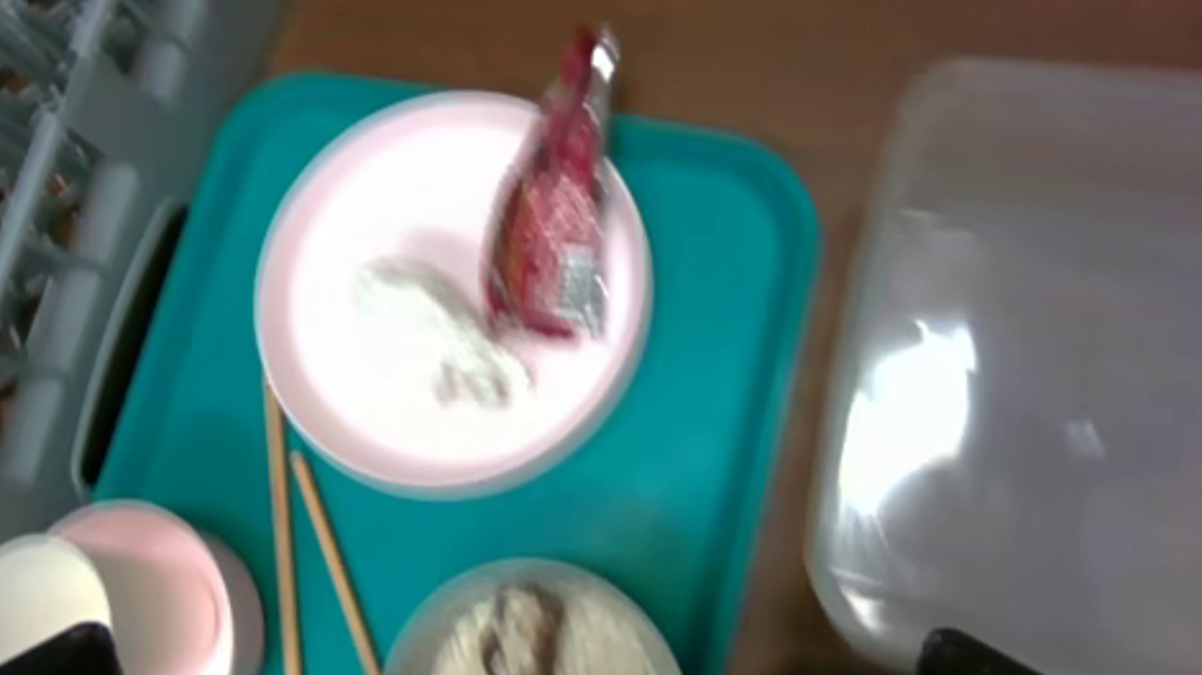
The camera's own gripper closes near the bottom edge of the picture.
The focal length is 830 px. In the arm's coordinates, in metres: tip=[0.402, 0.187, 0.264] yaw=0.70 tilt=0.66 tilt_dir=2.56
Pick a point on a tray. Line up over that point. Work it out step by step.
Tray: pixel (640, 510)
Where the gripper would land: (650, 576)
Gap right in the picture ≈ -0.004 m
Gap up in the picture ≈ 0.028 m
Picture right, in the arm's axes = (cos(yaw), sin(yaw)) = (cos(0.70), sin(0.70)) = (0.765, 0.644)
Picture up, in the arm's axes = (-sin(yaw), cos(yaw)) = (-0.644, 0.765)
Move = gap right * picture right + gap up * picture up = -0.004 * (0.765, 0.644) + 0.028 * (-0.644, 0.765) = (-0.021, 0.019) m
Goal = tip + move = (0.402, 0.187) + (-0.021, 0.019) = (0.381, 0.206) m
Length of the move = sqrt((-0.021)^2 + 0.019^2) = 0.028 m
Lined up before the move (within 0.02 m)? 0.028 >= 0.02, so no
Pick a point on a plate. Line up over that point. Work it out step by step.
Plate: pixel (392, 200)
Where the gripper would land: (650, 576)
Gap right in the picture ≈ -0.120 m
Gap up in the picture ≈ 0.177 m
Picture right, in the arm's axes = (cos(yaw), sin(yaw)) = (cos(0.70), sin(0.70)) = (0.765, 0.644)
Picture up, in the arm's axes = (-sin(yaw), cos(yaw)) = (-0.644, 0.765)
Move = gap right * picture right + gap up * picture up = -0.120 * (0.765, 0.644) + 0.177 * (-0.644, 0.765) = (-0.206, 0.058) m
Goal = tip + move = (0.402, 0.187) + (-0.206, 0.058) = (0.196, 0.245) m
Length of the move = sqrt((-0.206)^2 + 0.058^2) = 0.214 m
Lined up before the move (within 0.02 m)? 0.214 >= 0.02, so no
